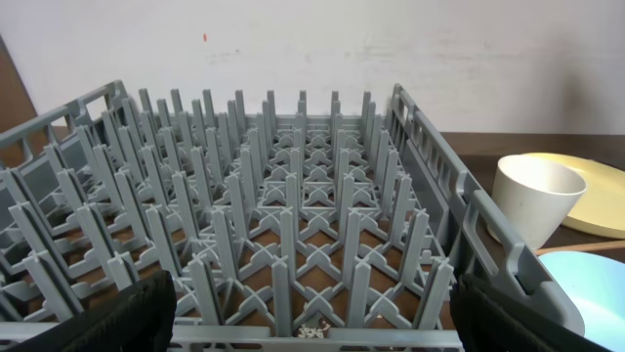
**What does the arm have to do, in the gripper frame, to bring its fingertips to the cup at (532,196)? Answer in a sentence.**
Using the gripper's own axes, the move from the fingertips to the cup at (532,196) is 20.3 cm to the right, 7.3 cm down and 18.5 cm forward.

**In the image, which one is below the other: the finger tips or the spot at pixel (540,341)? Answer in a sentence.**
In the image, the spot at pixel (540,341) is below the finger tips.

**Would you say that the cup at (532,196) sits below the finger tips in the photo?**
No.

